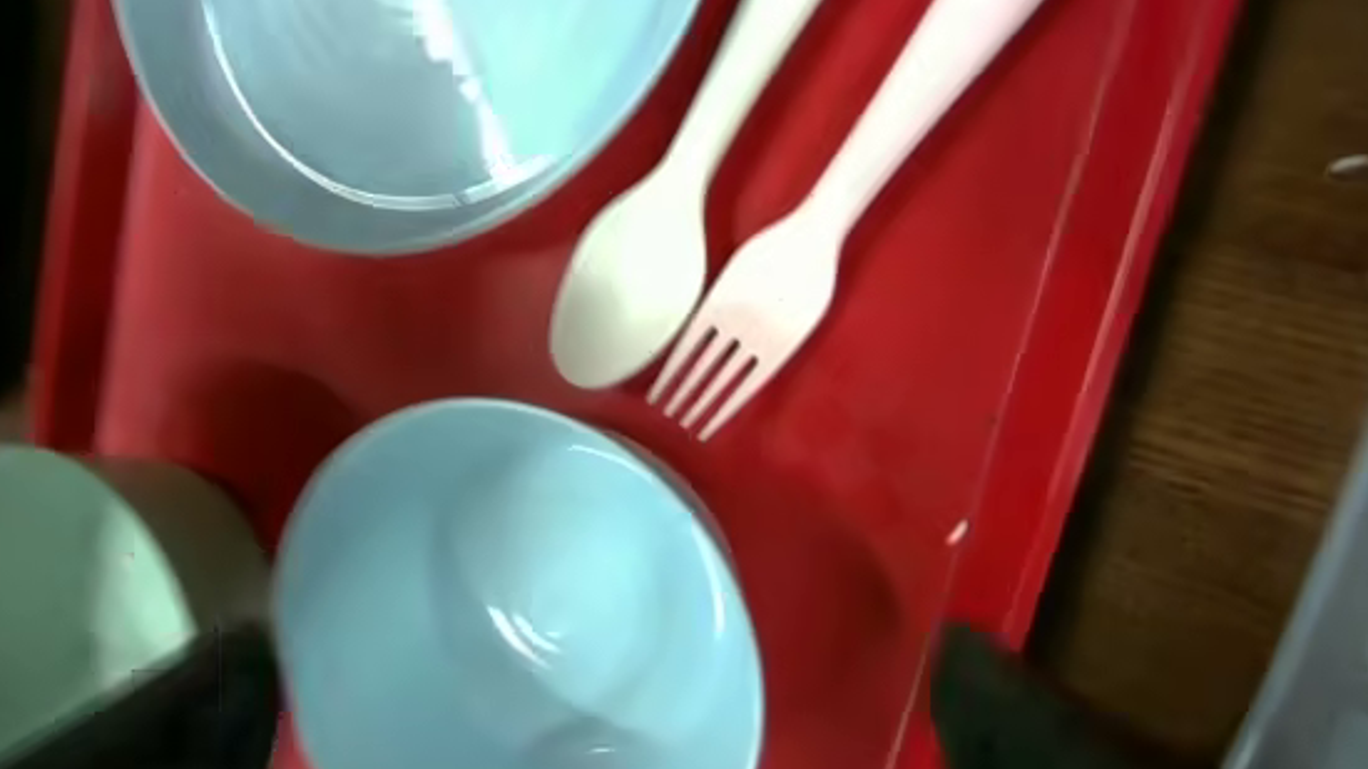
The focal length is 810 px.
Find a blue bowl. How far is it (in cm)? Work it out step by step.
Pixel: (526, 613)
Edge pixels: (274, 604), (744, 604)
Span in pixels = 744 − 274 = 470 px
Actual span ≈ 11.9 cm
Distance = focal length × actual span ÷ span in pixels = 810 × 11.9 ÷ 470 = 20.5 cm
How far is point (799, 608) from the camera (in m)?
0.200
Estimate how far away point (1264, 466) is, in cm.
16.7
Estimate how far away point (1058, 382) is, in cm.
17.1
